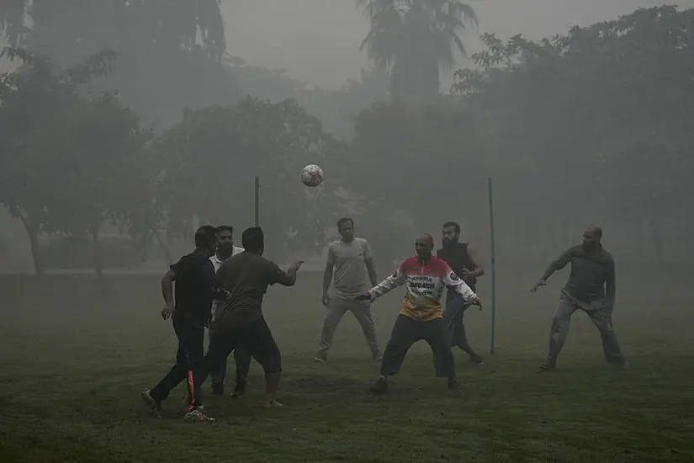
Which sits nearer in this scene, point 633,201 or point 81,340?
point 81,340

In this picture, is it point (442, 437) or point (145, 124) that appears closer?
point (442, 437)

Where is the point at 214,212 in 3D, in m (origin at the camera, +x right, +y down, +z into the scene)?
(-4.67, -0.67, 32.03)

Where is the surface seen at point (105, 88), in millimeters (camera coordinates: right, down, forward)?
(-12158, -7181, 45625)

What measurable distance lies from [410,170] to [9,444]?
104 feet

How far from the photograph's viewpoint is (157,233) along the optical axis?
1284 inches

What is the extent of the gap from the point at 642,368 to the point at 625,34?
30.8 meters

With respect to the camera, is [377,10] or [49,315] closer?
[49,315]

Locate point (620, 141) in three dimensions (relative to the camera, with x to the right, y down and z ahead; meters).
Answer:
(11.17, -3.66, 37.03)

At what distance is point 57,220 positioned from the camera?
28875 millimetres

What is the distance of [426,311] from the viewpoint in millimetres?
9852

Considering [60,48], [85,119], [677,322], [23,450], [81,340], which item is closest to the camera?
[23,450]

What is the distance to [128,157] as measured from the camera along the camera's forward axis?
29.6 metres

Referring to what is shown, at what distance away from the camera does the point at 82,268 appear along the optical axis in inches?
1519

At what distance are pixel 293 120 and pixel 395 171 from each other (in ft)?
21.2

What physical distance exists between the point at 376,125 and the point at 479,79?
6478 millimetres

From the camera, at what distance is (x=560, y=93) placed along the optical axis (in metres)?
39.0

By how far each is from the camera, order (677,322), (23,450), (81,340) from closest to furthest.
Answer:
(23,450) < (81,340) < (677,322)

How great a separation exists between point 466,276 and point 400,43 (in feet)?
136

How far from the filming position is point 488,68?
42.6 m

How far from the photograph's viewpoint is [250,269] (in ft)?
29.3

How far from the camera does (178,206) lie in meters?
31.7

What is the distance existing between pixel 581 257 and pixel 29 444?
7284 mm
